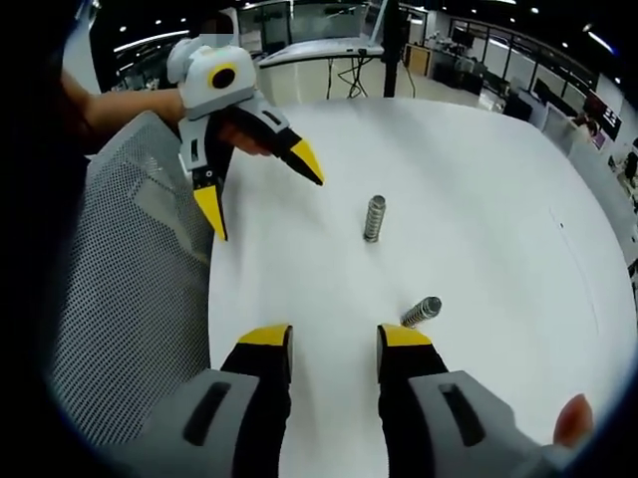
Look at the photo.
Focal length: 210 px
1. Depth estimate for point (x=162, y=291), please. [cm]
18.2
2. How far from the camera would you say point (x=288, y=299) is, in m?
0.189
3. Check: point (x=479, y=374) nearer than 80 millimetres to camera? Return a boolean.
False
